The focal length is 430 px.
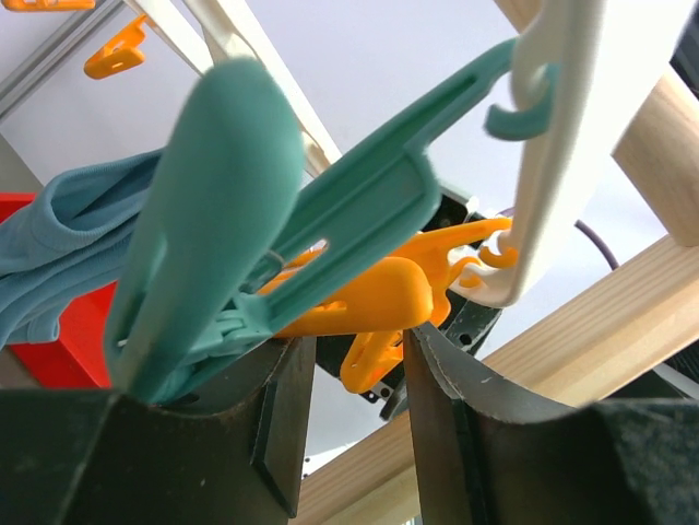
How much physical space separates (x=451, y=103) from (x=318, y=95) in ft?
2.41

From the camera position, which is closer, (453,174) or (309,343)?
(309,343)

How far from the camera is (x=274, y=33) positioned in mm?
745

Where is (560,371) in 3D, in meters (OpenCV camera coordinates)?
(0.067, 0.035, 0.139)

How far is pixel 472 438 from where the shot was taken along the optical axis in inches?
2.24

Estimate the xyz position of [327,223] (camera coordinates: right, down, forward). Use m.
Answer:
(-0.005, -0.007, 0.080)

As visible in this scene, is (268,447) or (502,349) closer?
(268,447)

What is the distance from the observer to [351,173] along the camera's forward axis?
0.255 ft

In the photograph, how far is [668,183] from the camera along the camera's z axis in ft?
0.45

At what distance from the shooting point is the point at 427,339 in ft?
0.36

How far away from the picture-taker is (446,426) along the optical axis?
73 mm

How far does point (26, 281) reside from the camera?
27.2 cm

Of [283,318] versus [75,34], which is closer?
[283,318]

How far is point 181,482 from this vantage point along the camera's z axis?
0.161 feet

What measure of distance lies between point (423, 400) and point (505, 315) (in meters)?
0.73

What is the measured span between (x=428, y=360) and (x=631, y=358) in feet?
0.27

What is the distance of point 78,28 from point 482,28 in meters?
0.71

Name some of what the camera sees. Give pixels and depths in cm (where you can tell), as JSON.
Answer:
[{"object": "orange clothespin", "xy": [366, 301]}, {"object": "teal clothespin", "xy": [360, 209], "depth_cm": 7.8}]
